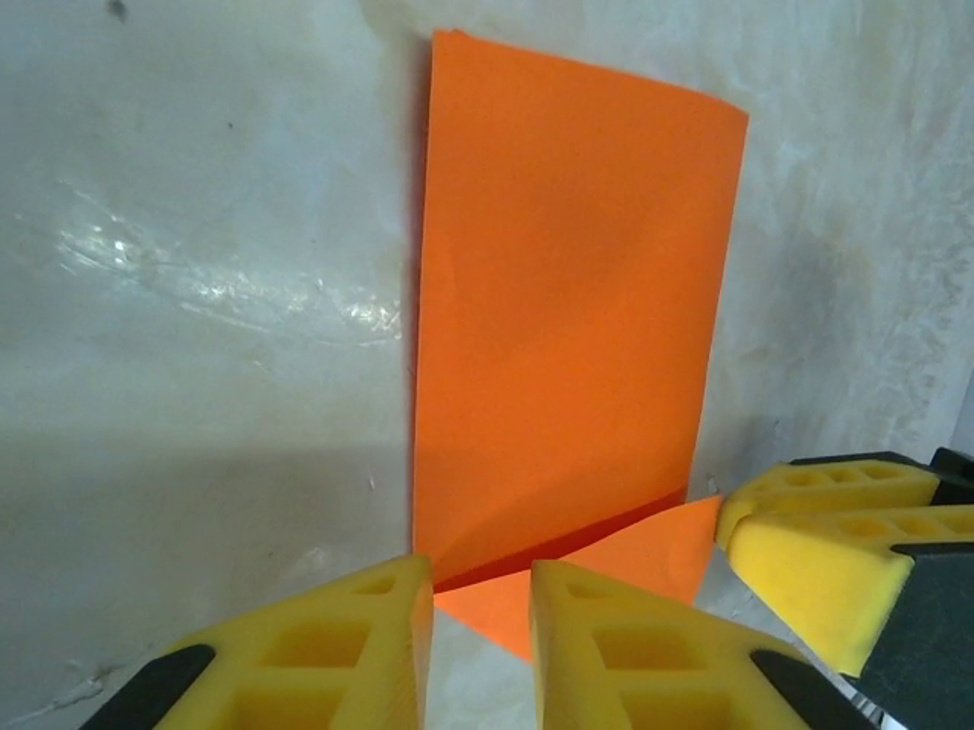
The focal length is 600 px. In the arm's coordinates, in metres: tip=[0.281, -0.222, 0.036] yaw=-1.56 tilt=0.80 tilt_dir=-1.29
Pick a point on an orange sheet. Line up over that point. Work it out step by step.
Orange sheet: at (583, 181)
Where the gripper would land: (394, 533)
Offset right in the picture ≈ 0.045 m
Offset up in the picture ≈ 0.063 m
Picture right, in the arm's axes = (cos(yaw), sin(yaw)) = (cos(-1.56), sin(-1.56)) = (0.011, -1.000)
Picture up, in the arm's axes = (-sin(yaw), cos(yaw)) = (1.000, 0.011)
Move = offset right × picture right + offset up × picture up = 0.045 × (0.011, -1.000) + 0.063 × (1.000, 0.011) = (0.063, -0.044) m
New position = tip + move = (0.281, -0.222) + (0.063, -0.044) = (0.344, -0.266) m
Length of the move = √(0.063² + (-0.044)²) = 0.077 m
Already lined up (within 0.02 m)? 0.077 ≥ 0.02, so no
